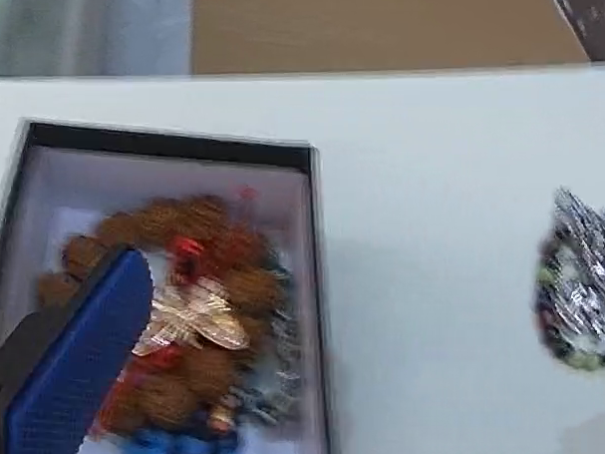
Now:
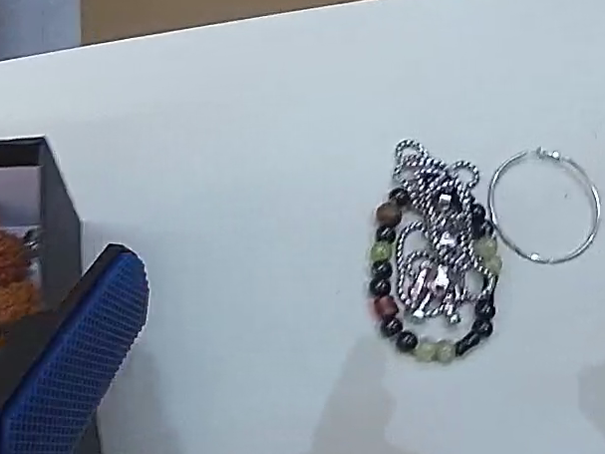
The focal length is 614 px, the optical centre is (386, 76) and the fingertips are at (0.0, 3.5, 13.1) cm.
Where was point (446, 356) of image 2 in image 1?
[592, 365]
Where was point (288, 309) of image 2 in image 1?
[470, 315]
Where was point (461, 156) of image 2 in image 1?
[603, 205]
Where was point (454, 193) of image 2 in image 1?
out of view
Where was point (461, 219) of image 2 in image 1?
out of view
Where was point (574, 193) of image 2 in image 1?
out of view
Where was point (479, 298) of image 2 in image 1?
out of view
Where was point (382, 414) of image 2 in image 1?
[542, 409]
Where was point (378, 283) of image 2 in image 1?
[542, 300]
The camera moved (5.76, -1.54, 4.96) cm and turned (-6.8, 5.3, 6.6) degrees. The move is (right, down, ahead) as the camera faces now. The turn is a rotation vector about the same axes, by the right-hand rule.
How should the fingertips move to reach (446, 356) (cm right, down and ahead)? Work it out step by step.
Match in image 1: (592, 365)
Lens distortion: too large to triangulate
Depth ≈ 20.6 cm
Right of the camera ≈ 2.2 cm
Down from the camera ≈ 10.2 cm
From the fingertips = (right, down, depth) - fingertips = (2.2, 10.2, 20.6) - (0.0, 3.5, 13.1) = (2.2, 6.7, 7.5) cm
Is that point where the fingertips would close? no
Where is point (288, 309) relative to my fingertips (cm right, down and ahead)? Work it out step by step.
Match in image 1: (470, 315)
Lens distortion: too large to triangulate
Depth ≈ 20.6 cm
Right of the camera ≈ -3.5 cm
Down from the camera ≈ 8.3 cm
From the fingertips = (right, down, depth) - fingertips = (-3.5, 8.3, 20.6) - (0.0, 3.5, 13.1) = (-3.5, 4.8, 7.5) cm
Is that point where the fingertips would close? no
